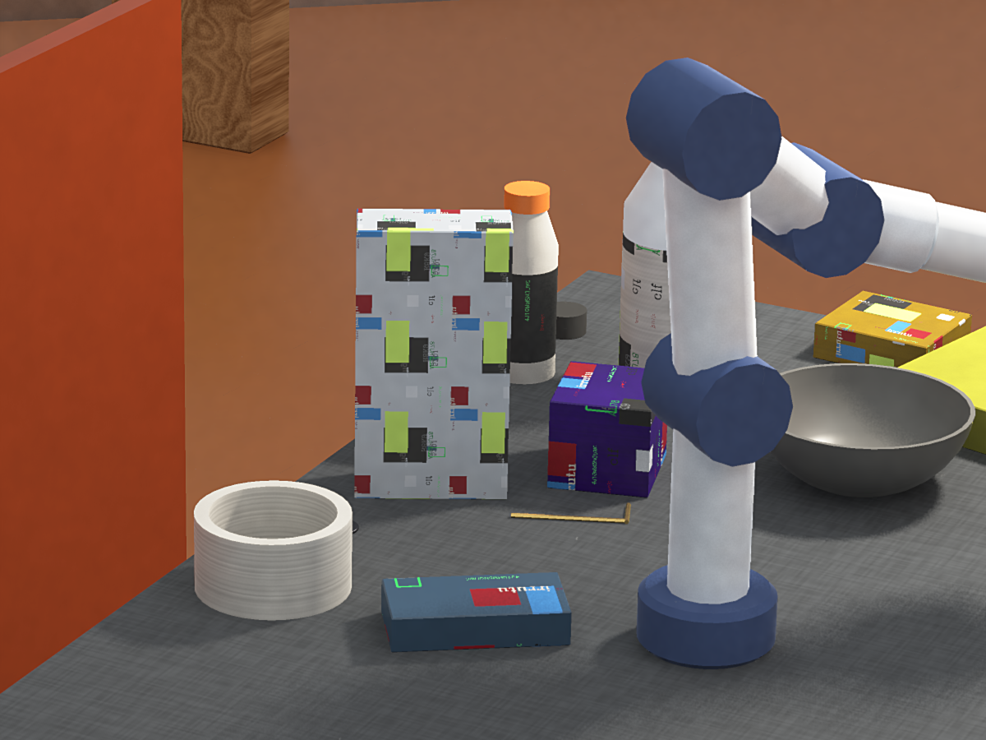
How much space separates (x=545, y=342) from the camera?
2641 millimetres

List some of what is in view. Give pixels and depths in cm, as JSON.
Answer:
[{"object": "box", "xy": [432, 353], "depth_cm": 242.9}]

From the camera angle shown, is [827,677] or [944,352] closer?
[827,677]

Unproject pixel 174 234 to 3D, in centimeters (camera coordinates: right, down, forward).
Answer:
(-24.2, -10.3, 300.3)

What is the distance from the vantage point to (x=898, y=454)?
2.431 meters

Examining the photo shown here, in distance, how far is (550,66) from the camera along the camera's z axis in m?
5.349

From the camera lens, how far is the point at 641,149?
7.143 feet

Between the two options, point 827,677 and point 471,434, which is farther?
point 471,434

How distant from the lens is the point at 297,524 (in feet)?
7.767

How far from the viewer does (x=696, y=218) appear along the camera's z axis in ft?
7.086

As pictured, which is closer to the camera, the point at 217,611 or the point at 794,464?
the point at 217,611

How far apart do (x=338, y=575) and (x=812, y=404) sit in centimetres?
39.2

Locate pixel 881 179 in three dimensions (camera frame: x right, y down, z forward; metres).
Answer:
(0.485, -0.238, 4.941)

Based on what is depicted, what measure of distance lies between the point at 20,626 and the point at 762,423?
86.9 centimetres

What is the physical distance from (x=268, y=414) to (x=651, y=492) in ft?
5.721

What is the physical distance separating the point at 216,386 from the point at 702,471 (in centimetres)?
208.5

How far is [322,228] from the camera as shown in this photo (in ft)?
15.525

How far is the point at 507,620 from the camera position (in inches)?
89.17
